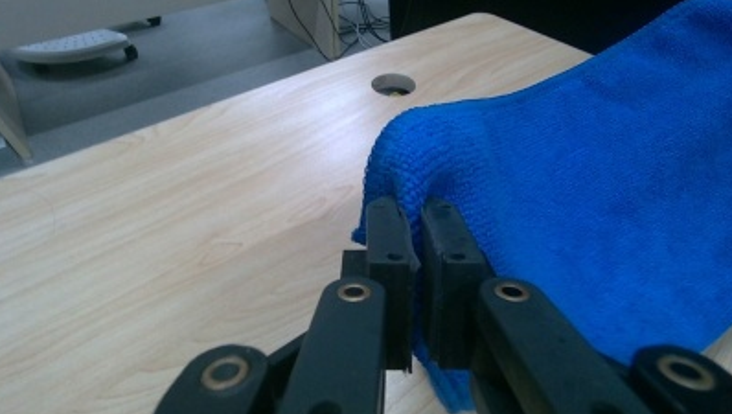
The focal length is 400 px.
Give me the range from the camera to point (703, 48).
Approximately 202 mm.

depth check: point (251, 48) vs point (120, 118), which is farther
Point (251, 48).

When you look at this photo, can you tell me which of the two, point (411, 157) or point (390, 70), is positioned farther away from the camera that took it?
Point (390, 70).

